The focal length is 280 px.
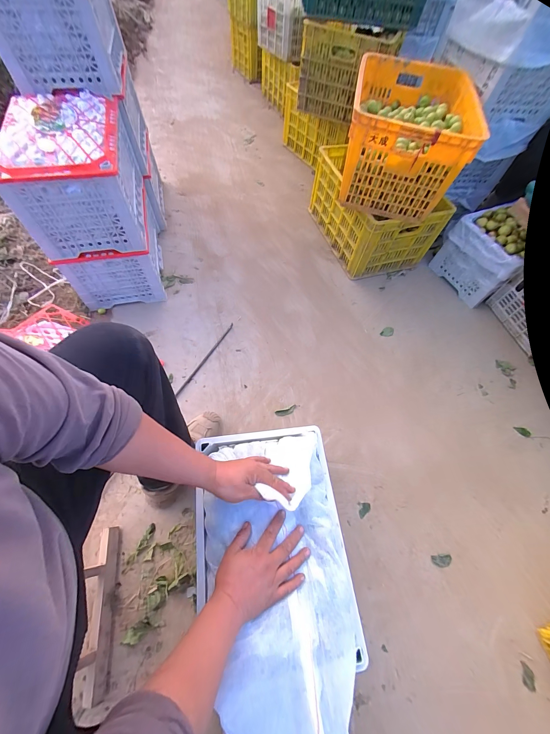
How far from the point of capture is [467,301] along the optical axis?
43.75 inches

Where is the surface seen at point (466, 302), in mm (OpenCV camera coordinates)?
(767, -257, 1118)

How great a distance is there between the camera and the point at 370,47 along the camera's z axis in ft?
3.374

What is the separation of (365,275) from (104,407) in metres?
1.100

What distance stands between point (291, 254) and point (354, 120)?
491mm

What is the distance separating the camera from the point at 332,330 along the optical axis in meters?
1.047

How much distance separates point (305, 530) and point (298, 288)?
33.76 inches

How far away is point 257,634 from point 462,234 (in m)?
1.312

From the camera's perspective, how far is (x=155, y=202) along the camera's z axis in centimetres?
113.9

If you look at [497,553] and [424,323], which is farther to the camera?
[424,323]

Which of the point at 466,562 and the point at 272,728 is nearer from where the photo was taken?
the point at 272,728

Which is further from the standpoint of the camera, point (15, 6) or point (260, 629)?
point (15, 6)

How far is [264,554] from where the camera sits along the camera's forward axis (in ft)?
1.593

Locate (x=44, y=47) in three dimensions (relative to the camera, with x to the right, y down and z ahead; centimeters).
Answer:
(-58.9, -81.5, 71.4)

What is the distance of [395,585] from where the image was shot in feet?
2.259

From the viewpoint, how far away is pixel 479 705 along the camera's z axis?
0.597m

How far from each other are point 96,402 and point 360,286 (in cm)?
107.0

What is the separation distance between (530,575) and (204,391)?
39.63 inches

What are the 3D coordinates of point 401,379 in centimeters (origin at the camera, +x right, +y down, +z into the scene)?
(42.1, 4.2, 93.0)

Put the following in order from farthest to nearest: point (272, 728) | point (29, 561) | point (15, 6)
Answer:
point (15, 6), point (272, 728), point (29, 561)

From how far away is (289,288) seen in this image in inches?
43.82

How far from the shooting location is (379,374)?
946 millimetres

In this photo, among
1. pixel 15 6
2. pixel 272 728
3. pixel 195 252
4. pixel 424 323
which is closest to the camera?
pixel 272 728
